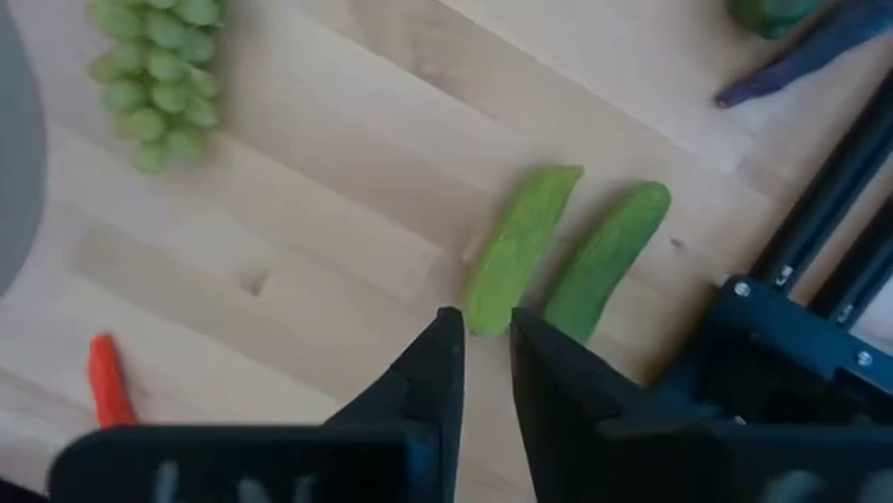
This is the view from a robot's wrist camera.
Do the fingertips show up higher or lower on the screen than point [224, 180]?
lower

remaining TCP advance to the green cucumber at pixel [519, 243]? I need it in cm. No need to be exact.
17 cm

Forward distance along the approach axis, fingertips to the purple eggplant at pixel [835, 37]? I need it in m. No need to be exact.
0.20 m

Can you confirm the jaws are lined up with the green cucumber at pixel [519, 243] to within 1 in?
no

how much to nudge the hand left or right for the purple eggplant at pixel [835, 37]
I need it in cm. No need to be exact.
right by 22 cm

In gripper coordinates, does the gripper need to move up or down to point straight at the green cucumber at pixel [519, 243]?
down

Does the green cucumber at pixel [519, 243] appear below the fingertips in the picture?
no

